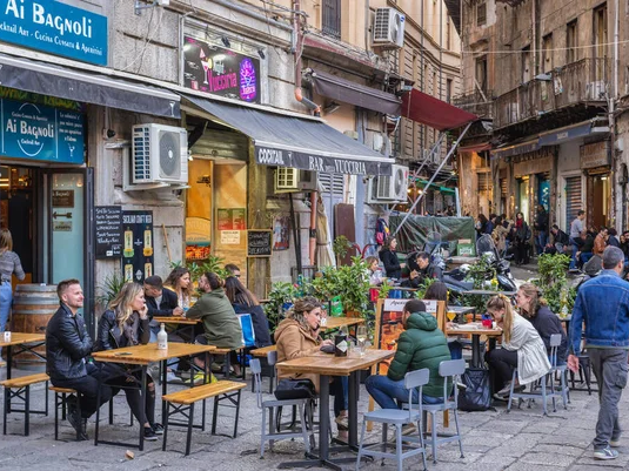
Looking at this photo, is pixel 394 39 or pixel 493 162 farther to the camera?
pixel 493 162

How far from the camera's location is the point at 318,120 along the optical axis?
57.5 feet

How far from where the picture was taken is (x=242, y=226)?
54.5ft

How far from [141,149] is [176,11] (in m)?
2.38

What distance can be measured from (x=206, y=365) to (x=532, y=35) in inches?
1031

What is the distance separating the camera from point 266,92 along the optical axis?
1634 centimetres

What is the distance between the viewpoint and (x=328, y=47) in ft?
61.4

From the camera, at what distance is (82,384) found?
849cm

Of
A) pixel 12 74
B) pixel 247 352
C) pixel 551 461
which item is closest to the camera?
pixel 551 461

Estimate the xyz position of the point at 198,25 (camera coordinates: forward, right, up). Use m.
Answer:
(14.51, -1.69, 3.06)

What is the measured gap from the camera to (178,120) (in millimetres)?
14213

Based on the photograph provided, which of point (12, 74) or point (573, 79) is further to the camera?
point (573, 79)

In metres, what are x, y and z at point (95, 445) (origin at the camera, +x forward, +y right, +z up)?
(8.45, -1.85, -1.78)

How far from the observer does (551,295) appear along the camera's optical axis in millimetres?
12472

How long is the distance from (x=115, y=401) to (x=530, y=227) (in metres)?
25.2

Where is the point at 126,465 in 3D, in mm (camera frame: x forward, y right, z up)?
(7812, -1471, -1802)

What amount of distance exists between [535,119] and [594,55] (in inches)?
131

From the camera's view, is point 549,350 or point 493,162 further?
point 493,162

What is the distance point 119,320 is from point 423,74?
91.3 ft

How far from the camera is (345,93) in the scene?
18666mm

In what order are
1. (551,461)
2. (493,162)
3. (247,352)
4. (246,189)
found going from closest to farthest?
(551,461)
(247,352)
(246,189)
(493,162)

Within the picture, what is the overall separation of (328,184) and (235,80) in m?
4.49

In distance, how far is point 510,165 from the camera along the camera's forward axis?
36.8 metres
